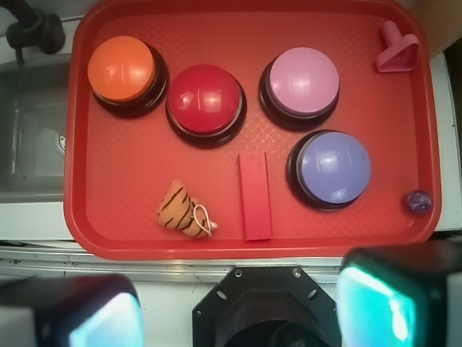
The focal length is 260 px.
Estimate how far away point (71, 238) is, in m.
0.297
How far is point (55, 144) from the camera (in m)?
0.303
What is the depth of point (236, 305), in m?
0.255
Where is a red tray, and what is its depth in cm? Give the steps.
Location: (123, 161)
Edges: (67, 129), (436, 129)
Apparent size = 436 - 67 = 369 px
True size ≈ 41.8 cm
Distance from the camera = focal length · true size / apparent size = 260 · 41.8 / 369 = 29.5 cm
